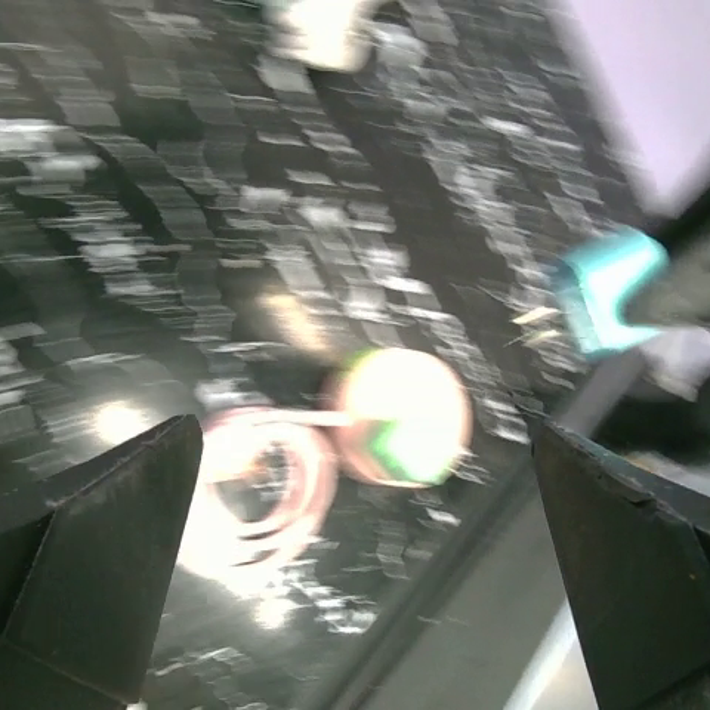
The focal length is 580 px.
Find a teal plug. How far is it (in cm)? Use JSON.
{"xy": [598, 277], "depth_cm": 23.2}
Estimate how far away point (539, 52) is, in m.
0.613
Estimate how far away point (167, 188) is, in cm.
37.4
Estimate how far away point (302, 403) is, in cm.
40.8
